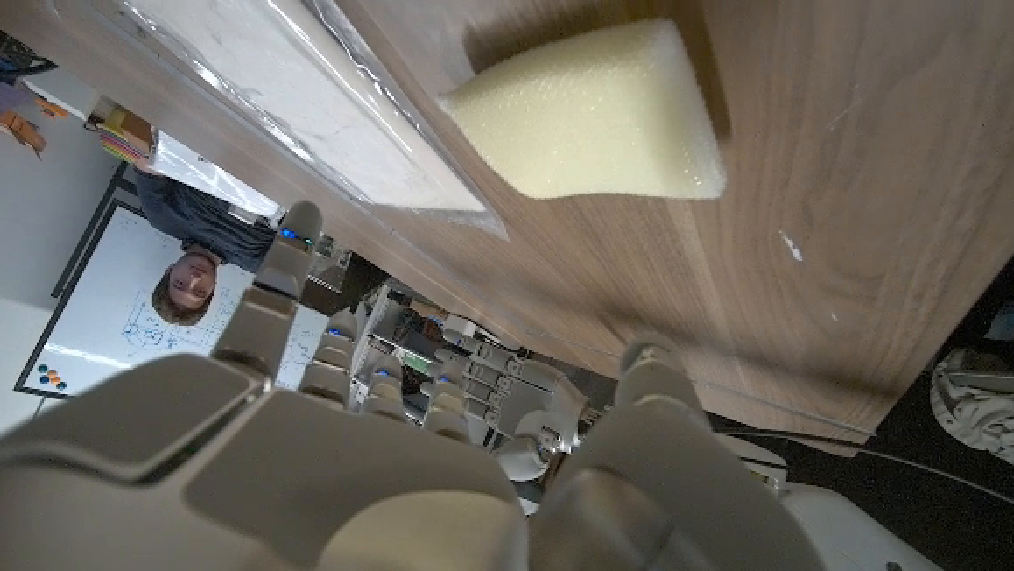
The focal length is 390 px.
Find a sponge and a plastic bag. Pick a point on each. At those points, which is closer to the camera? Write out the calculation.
Sponge: at (599, 116), depth: about 13.8 cm
Plastic bag: at (302, 88), depth: about 25.1 cm
Comparison: 13.8 < 25.1
Closer to the camera: sponge
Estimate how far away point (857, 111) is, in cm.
12.5
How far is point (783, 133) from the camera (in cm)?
14.2
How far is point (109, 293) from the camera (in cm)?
164.8
